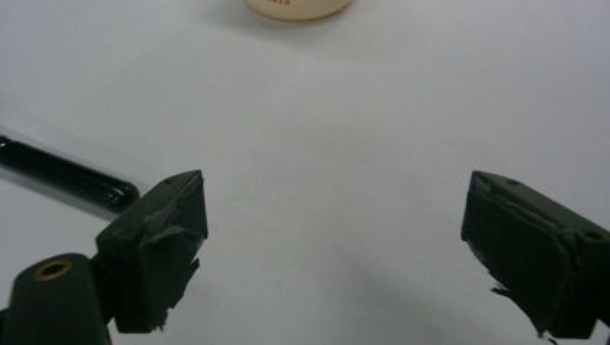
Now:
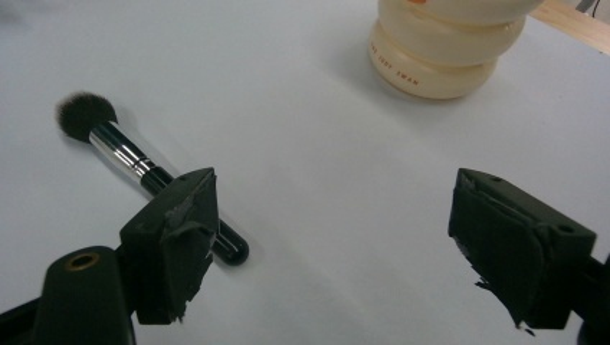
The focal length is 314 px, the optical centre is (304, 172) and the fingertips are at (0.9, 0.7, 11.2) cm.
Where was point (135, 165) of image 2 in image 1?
out of view
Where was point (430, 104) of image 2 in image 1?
[312, 24]
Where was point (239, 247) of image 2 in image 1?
[125, 191]
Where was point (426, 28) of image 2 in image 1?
out of view
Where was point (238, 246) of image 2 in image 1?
[123, 190]
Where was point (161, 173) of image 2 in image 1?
[24, 147]
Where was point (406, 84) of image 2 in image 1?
[278, 7]
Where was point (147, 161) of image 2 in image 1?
[2, 139]
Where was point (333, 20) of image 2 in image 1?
out of view
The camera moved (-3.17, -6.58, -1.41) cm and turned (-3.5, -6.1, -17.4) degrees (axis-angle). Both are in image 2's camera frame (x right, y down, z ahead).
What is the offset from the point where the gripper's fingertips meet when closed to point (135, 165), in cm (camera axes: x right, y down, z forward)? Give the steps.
Same point in image 1: out of view, so can't triangulate
Depth ≈ 19.0 cm
Right of the camera = (x - centre x) × depth / focal length = (135 - 304) × 19.0 / 314 = -10.2 cm
Down from the camera = (y - centre y) × depth / focal length = (165 - 172) × 19.0 / 314 = -0.4 cm
Offset = (right, down, depth) - fingertips = (-10.2, -0.4, 19.0) - (0.9, 0.7, 11.2) = (-11.1, -1.1, 7.8) cm
Between the fingers? no
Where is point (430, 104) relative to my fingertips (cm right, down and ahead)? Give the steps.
Same point in image 1: (312, 24)
Lens distortion: small
Corrected for the turn = (312, 24) rotated by (3.5, 6.1, 17.4) degrees = (395, 12)
Parallax in y = 12 - 104 = -92 px
Pixels from centre = 12 - 172 = -160 px
Depth = (focal length × move down - pixels from centre × move ahead) / parallax = (314 × (-6.58) - (-160) × (-1.41)) / (-92) = (-2066.12 - 225.6) / (-92) = -2291.72 / (-92) = 24.9 cm
Right of the camera = (x - centre x) × depth / focal length = (430 - 304) × 24.9 / 314 = 10.0 cm
Down from the camera = (y - centre y) × depth / focal length = (104 - 172) × 24.9 / 314 = -5.4 cm
Offset = (right, down, depth) - fingertips = (10.0, -5.4, 24.9) - (0.9, 0.7, 11.2) = (9.1, -6.1, 13.7) cm
Between the fingers? no
